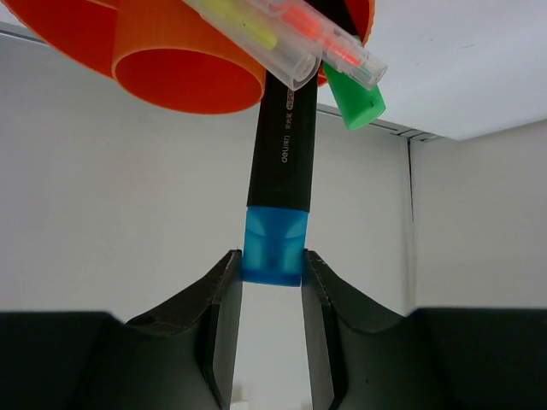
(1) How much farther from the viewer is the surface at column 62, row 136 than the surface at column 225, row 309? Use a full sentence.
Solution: The additional distance from the camera to the surface at column 62, row 136, beyond the surface at column 225, row 309, is 13.3 inches.
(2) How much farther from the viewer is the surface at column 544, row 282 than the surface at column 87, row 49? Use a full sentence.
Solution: The additional distance from the camera to the surface at column 544, row 282, beyond the surface at column 87, row 49, is 10.8 inches.
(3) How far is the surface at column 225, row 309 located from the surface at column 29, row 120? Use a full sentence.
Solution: The surface at column 225, row 309 and the surface at column 29, row 120 are 17.9 inches apart.
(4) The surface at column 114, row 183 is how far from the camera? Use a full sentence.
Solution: The z-distance from the camera to the surface at column 114, row 183 is 17.8 inches.
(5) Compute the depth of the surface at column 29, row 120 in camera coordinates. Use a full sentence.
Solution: Seen from the camera, the surface at column 29, row 120 lies at a depth of 16.4 inches.
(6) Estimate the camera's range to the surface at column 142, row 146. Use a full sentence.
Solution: Looking through the camera, the surface at column 142, row 146 is about 18.5 inches away.
